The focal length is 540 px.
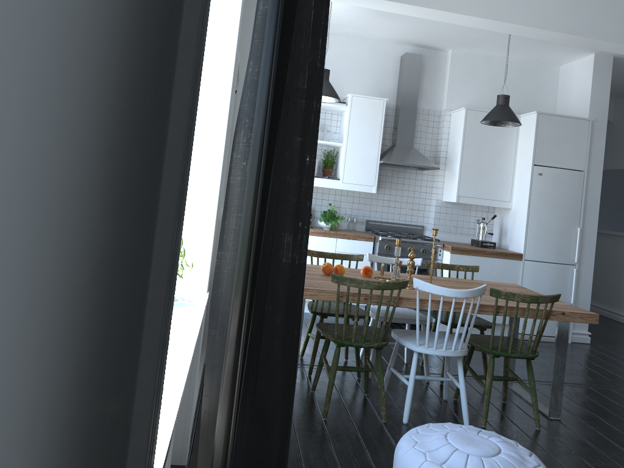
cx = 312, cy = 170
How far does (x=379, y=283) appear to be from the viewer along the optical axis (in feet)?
10.00

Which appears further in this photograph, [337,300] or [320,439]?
[337,300]

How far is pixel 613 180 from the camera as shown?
7.58 metres

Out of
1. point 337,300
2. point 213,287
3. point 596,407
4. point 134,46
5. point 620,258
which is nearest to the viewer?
point 134,46

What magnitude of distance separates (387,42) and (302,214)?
6044 mm

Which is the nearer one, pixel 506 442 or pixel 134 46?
pixel 134 46

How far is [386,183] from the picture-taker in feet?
20.5

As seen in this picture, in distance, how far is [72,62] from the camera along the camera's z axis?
33 centimetres

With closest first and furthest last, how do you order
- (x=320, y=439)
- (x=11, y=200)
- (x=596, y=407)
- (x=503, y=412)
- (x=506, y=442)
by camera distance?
(x=11, y=200), (x=506, y=442), (x=320, y=439), (x=503, y=412), (x=596, y=407)

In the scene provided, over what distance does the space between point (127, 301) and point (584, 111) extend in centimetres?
618

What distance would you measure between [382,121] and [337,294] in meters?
3.12

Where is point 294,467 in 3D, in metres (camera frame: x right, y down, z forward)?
(-0.08, 1.37, 2.48)

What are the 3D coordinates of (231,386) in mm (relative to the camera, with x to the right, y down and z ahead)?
(-112, 301, 749)

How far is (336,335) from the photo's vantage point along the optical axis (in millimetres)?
3125

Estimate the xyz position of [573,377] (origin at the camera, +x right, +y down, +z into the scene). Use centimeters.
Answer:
(215, 171, 441)

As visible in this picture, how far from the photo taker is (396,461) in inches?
81.2

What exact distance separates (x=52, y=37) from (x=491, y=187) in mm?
5961

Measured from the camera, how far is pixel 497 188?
587 centimetres

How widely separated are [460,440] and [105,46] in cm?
215

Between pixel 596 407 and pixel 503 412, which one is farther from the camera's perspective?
pixel 596 407

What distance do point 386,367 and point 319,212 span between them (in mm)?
2316

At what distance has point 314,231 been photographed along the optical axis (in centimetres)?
560

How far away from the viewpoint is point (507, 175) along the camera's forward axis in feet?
19.3
